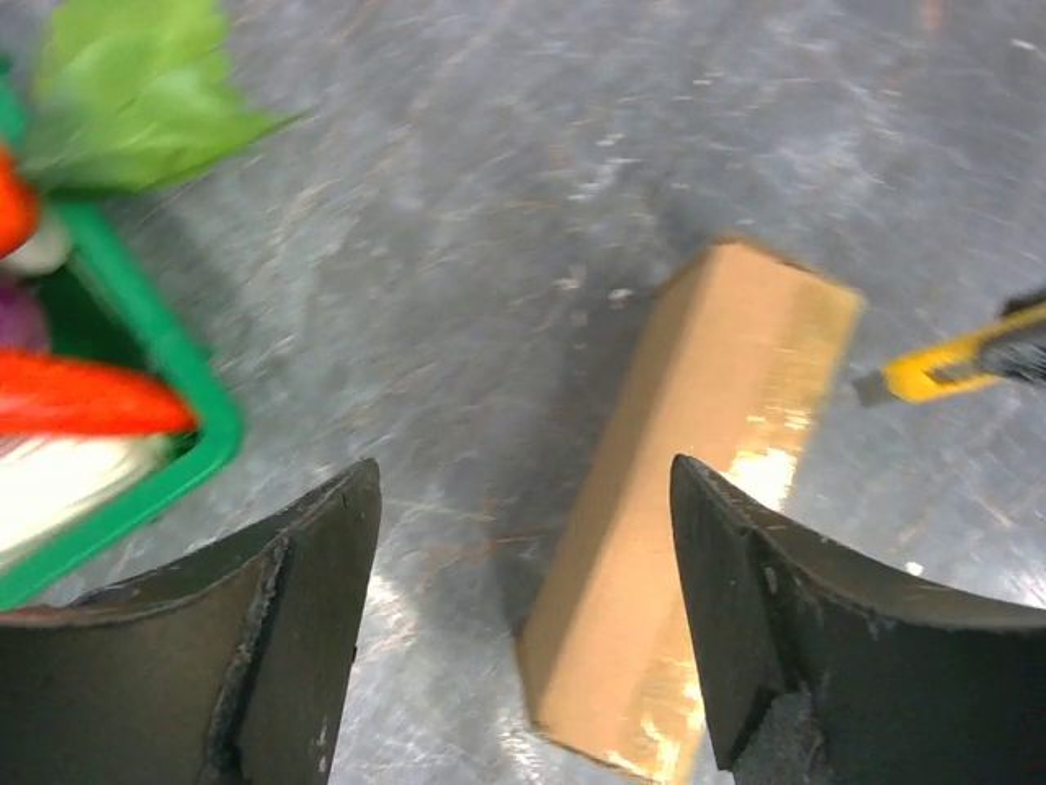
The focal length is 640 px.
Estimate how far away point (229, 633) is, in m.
0.076
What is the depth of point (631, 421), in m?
0.242
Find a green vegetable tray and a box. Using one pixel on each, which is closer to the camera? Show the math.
Green vegetable tray: pixel (92, 322), depth ≈ 26.9 cm
Box: pixel (746, 336), depth ≈ 21.8 cm
Depths: 21.8 < 26.9
Closer: box
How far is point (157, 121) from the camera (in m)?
0.225
